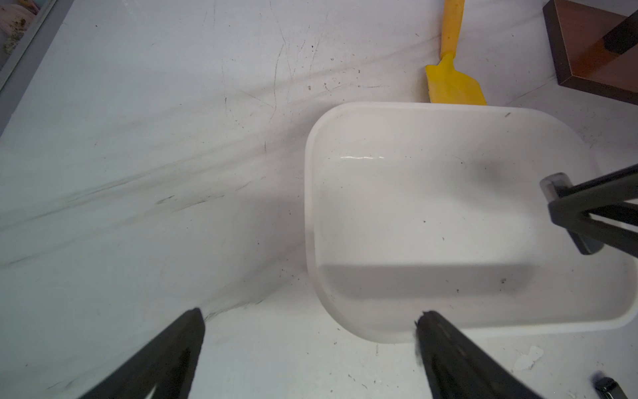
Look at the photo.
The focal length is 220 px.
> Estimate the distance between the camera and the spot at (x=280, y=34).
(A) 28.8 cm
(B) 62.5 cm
(A) 28.8 cm
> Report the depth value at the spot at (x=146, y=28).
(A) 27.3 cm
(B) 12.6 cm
(A) 27.3 cm
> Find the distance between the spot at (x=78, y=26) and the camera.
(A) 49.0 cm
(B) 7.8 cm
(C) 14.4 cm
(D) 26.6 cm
(D) 26.6 cm
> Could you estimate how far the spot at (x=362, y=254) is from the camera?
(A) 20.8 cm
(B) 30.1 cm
(A) 20.8 cm
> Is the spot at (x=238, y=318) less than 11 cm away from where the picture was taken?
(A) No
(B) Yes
(A) No
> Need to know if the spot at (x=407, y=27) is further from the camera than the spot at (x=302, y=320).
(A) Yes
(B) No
(A) Yes
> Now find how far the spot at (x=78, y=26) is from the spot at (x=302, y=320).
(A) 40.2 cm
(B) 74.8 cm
(A) 40.2 cm
